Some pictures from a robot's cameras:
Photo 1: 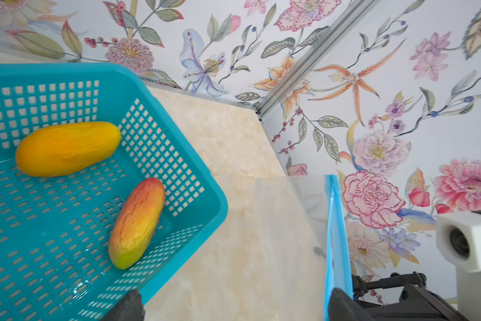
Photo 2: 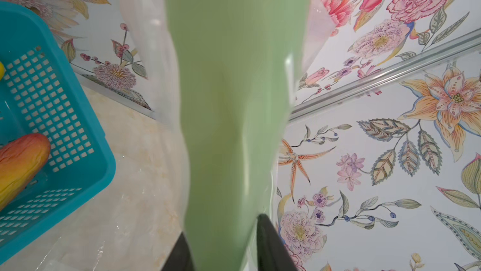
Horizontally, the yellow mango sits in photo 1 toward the left.
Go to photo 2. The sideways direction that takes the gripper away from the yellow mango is right.
